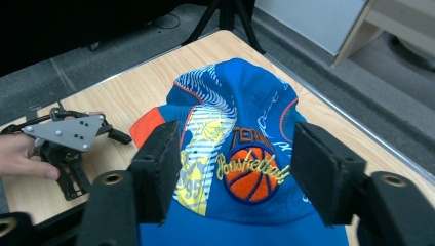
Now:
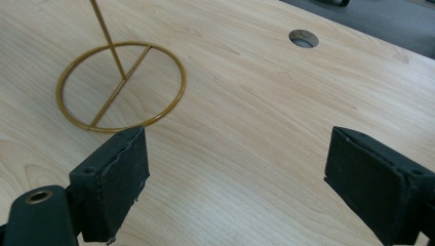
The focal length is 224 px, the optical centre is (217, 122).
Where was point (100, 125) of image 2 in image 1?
out of view
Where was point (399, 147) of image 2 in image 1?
out of view
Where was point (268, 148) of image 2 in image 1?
out of view
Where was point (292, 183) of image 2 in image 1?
out of view
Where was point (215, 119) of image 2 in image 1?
out of view
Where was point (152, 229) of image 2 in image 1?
out of view
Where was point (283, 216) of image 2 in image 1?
out of view
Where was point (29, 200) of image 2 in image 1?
on the gripper
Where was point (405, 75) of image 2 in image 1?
out of view
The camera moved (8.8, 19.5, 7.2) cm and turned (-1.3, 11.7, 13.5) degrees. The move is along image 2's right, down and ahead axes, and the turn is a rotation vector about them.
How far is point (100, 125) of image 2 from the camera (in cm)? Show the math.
Match in image 1: out of view, so can't triangulate
Estimated depth ≈ 25.0 cm
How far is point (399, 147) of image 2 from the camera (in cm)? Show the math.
Match in image 1: out of view, so can't triangulate
Estimated depth ≈ 26.1 cm
